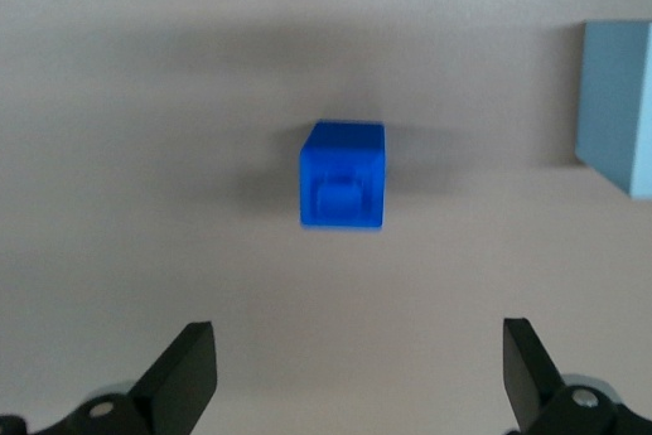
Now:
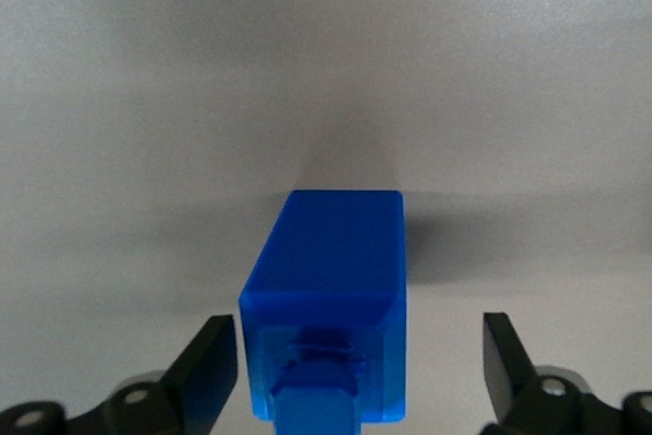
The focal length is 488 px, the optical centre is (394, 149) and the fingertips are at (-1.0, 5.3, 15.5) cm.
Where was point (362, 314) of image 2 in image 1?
[363, 158]
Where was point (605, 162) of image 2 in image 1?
[502, 107]
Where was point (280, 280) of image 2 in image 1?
[321, 147]
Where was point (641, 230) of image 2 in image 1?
[525, 150]
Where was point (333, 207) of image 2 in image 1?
[343, 127]
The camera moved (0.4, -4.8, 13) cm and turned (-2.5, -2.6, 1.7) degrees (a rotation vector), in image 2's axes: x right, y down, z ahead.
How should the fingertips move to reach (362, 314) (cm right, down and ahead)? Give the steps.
Same point in image 1: (363, 158)
Lens distortion: small
Corrected for the turn = (363, 158) rotated by (2.5, 2.6, -1.7) degrees = (385, 137)
Shift in y = 137 − 314 = -177 px
Pixels from centre = 137 − 149 = -12 px
Depth = (focal length × move down − pixels from centre × move ahead) ÷ shift = (488 × (-4.8) − (-12) × 13) ÷ (-177) = (-2342.4 − (-156)) ÷ (-177) = -2186.4 ÷ (-177) = 12.4 cm
Right of the camera = (x − centre x) × depth ÷ focal length = (362 − 394) × 12.4 ÷ 488 = -0.8 cm
Down from the camera = (y − centre y) × depth ÷ focal length = (314 − 149) × 12.4 ÷ 488 = 4.2 cm
From the fingertips = (right, down, depth) − fingertips = (-0.8, 4.2, 12.4) − (-1.0, 5.3, 15.5) = (0.2, -1.1, -3.1) cm
Between the fingers? maybe
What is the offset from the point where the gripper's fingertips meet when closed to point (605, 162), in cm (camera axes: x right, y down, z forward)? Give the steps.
Same point in image 1: (502, 107)
Lens distortion: small
Corrected for the turn = (502, 107) rotated by (2.5, 2.6, -1.7) degrees = (524, 81)
Shift in x = 524 − 605 = -81 px
Pixels from centre = 524 − 394 = 130 px
Depth = (focal length × move right − pixels from centre × move ahead) ÷ shift = (488 × 0.4 − 130 × 13) ÷ (-81) = (195.2 − 1690) ÷ (-81) = -1494.8 ÷ (-81) = 18.5 cm
Right of the camera = (x − centre x) × depth ÷ focal length = (605 − 394) × 18.5 ÷ 488 = 8.0 cm
Down from the camera = (y − centre y) × depth ÷ focal length = (162 − 149) × 18.5 ÷ 488 = 0.5 cm
From the fingertips = (right, down, depth) − fingertips = (8.0, 0.5, 18.5) − (-1.0, 5.3, 15.5) = (9.0, -4.8, 3.0) cm
Between the fingers? no
